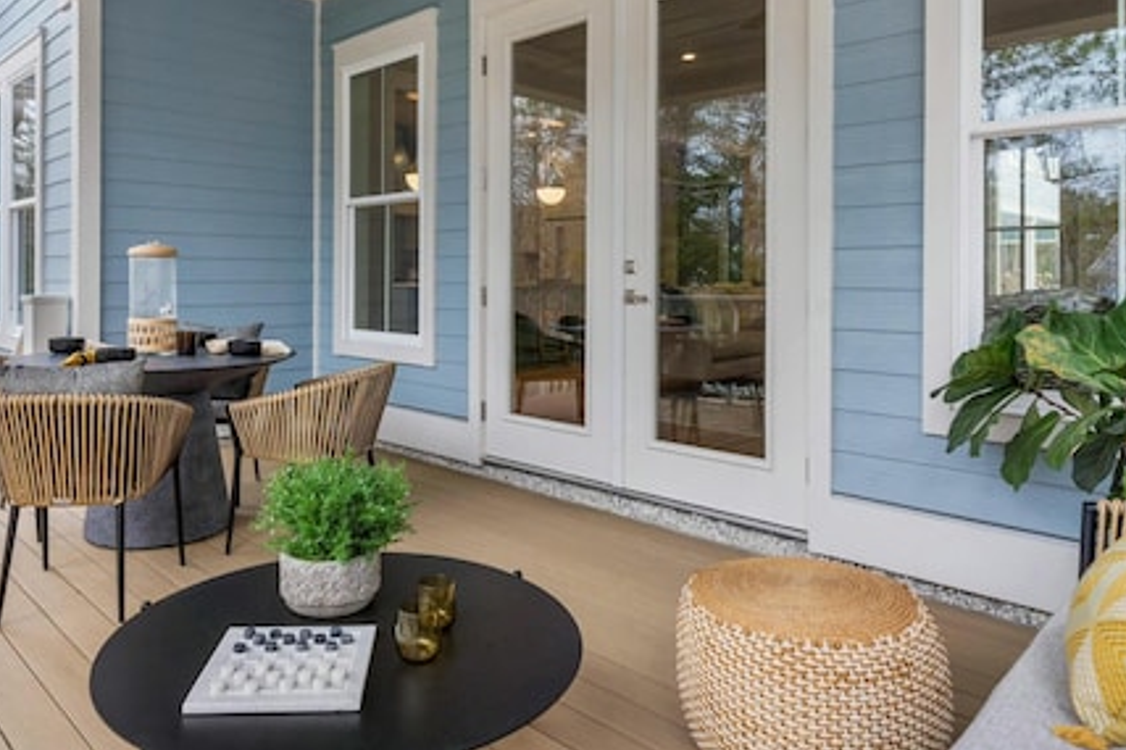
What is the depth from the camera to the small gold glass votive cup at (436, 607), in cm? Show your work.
Edge pixels: (436, 574), (436, 630)
Physical size across the line of sight ≈ 12.3 cm
Size in the image = 630 - 574 = 56 px
Focal length ≈ 820 px
Distance = focal length × physical size / size in the image = 820 × 12.3 / 56 = 180.1 cm
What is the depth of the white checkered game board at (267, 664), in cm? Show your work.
Edge pixels: (198, 673), (368, 671)
Physical size across the line of sight ≈ 31.8 cm
Size in the image = √((368 - 198)² + (673 - 671)²) = 170 px
Distance = focal length × physical size / size in the image = 820 × 31.8 / 170 = 153.4 cm
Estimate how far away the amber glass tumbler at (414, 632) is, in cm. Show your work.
Edge pixels: (413, 609), (413, 663)
Physical size across the line of sight ≈ 10.9 cm
Size in the image = 663 - 609 = 54 px
Distance = focal length × physical size / size in the image = 820 × 10.9 / 54 = 165.5 cm
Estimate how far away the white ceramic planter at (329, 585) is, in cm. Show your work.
Edge pixels: (278, 587), (380, 584)
Physical size across the line of sight ≈ 23.0 cm
Size in the image = √((380 - 278)² + (587 - 584)²) = 102 px
Distance = focal length × physical size / size in the image = 820 × 23.0 / 102 = 184.9 cm
